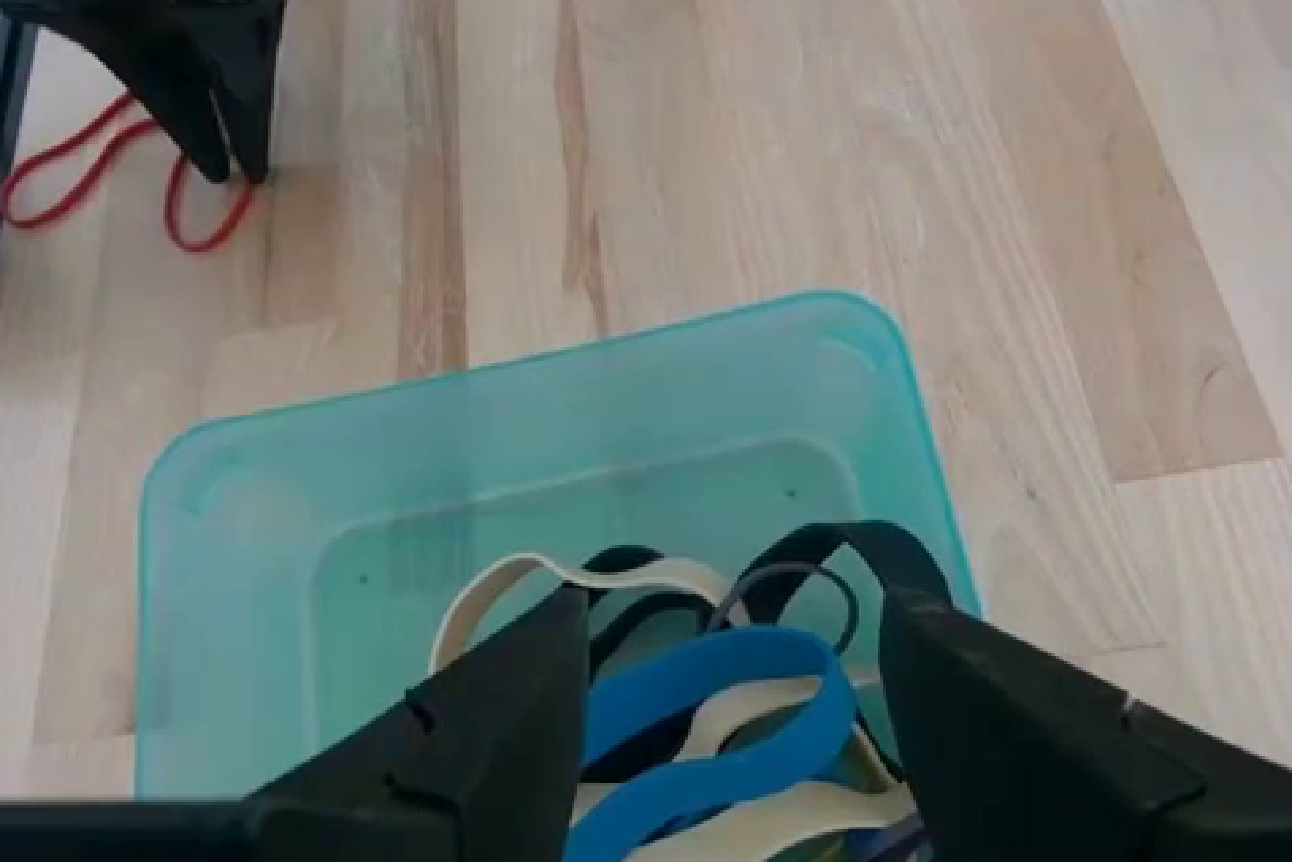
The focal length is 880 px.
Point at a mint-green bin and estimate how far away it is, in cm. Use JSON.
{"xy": [705, 432], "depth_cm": 26.6}
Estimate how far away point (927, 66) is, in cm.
30.5
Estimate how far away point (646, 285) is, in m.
0.289
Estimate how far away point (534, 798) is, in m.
0.079
